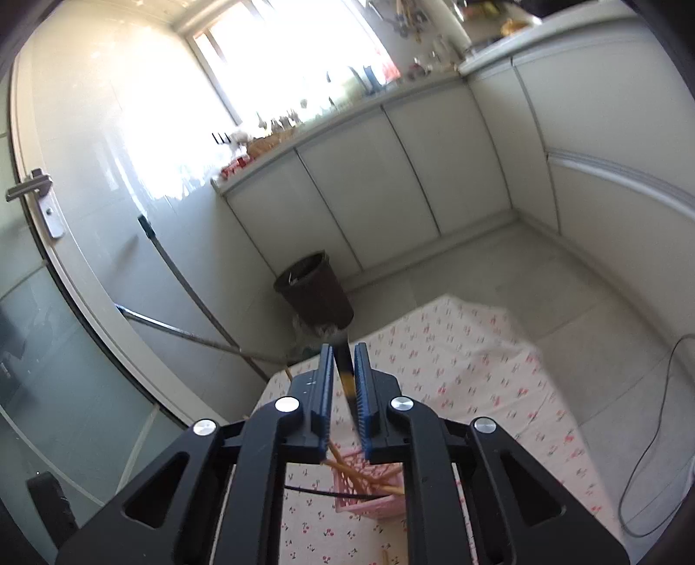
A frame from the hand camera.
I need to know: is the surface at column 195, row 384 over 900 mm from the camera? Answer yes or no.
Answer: No
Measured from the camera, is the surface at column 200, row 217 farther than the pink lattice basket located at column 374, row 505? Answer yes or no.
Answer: Yes
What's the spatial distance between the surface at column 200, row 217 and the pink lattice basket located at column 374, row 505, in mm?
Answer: 1056 mm
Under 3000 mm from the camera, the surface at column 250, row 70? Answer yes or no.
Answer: Yes
